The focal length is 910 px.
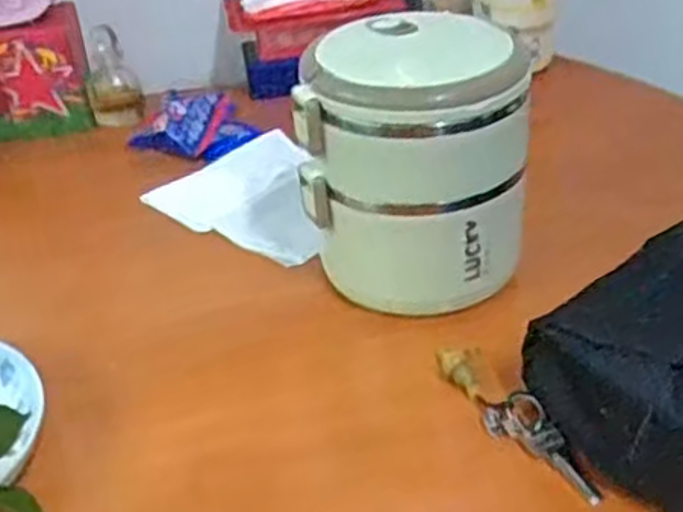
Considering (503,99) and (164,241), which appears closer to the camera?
(503,99)

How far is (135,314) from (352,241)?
0.172 metres

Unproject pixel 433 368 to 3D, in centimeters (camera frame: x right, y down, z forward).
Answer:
(5.9, 7.3, 58.0)

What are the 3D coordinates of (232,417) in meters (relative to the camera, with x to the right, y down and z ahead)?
(-0.068, 0.102, 0.573)

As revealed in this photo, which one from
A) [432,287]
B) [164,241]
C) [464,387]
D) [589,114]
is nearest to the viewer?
[464,387]

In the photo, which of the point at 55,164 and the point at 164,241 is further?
the point at 55,164

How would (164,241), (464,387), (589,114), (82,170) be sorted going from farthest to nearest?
(589,114) > (82,170) > (164,241) > (464,387)

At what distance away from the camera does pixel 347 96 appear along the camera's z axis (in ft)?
1.866

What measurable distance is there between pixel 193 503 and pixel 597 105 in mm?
639

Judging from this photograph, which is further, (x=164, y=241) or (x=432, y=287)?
(x=164, y=241)

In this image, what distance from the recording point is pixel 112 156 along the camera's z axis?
0.856 metres

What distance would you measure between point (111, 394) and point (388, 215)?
21.6cm

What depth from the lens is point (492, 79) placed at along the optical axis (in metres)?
0.560

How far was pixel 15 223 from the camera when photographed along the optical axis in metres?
0.796

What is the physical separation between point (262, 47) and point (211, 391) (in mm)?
447

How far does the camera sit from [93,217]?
78.2cm

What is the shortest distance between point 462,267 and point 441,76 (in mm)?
124

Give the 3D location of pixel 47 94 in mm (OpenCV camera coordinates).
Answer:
(-281, -154, 892)

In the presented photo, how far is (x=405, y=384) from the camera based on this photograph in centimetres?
57.5

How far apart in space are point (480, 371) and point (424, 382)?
0.038 m

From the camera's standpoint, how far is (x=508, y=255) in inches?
24.48

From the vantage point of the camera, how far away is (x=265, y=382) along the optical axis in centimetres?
60.1

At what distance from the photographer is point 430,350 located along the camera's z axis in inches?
23.74
